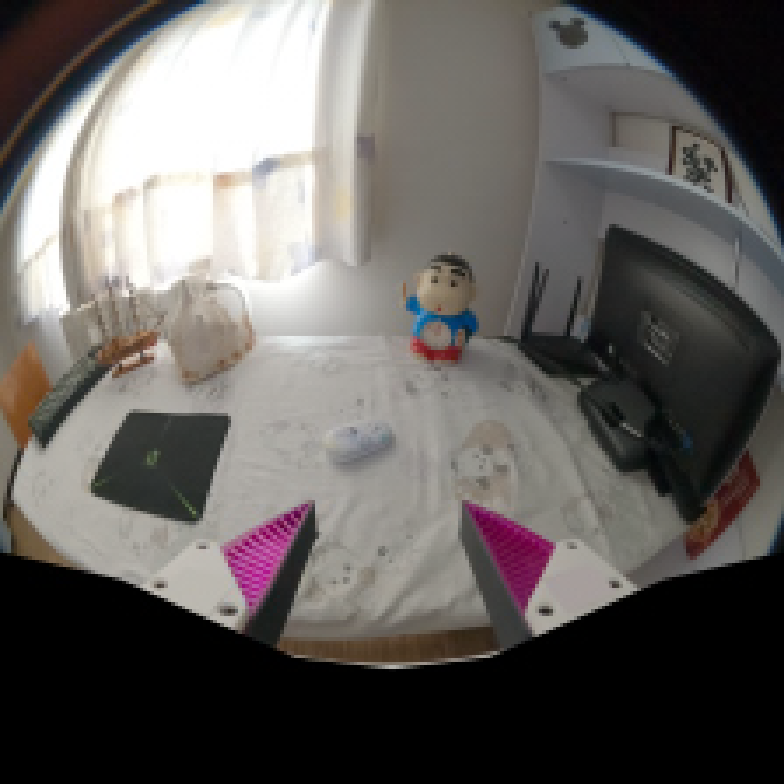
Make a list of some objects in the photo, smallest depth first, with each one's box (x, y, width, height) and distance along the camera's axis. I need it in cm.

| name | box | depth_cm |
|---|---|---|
| black mouse pad | [91, 413, 140, 109] | 35.9 |
| cartoon boy figurine | [402, 256, 78, 108] | 53.8 |

